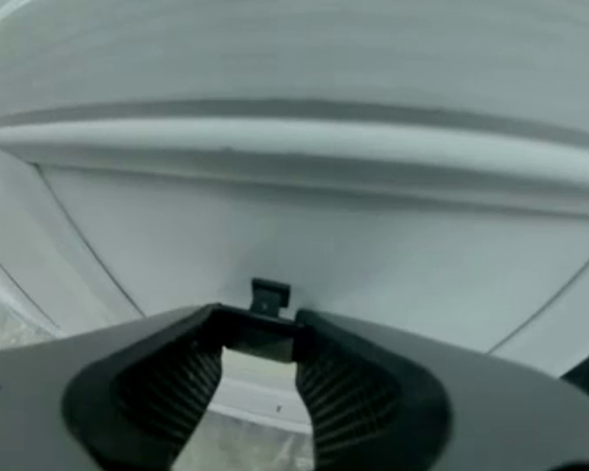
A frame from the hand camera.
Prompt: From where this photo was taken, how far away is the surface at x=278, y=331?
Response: around 10.9 cm

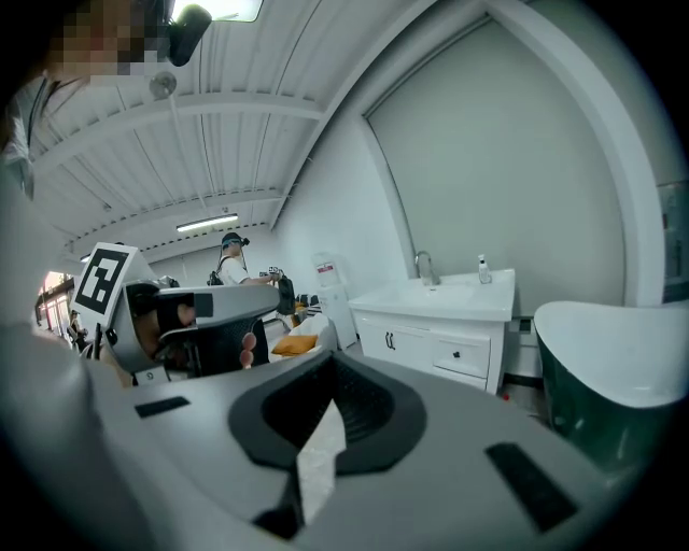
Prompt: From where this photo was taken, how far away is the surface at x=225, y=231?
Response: around 389.9 cm

